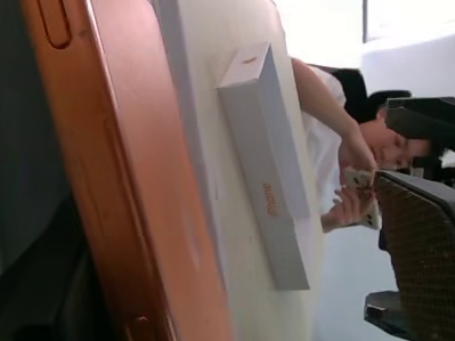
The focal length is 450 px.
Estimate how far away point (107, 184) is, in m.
0.06
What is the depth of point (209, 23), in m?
0.32
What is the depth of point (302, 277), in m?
0.37
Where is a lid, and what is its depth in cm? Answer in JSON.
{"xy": [267, 162], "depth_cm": 32.8}
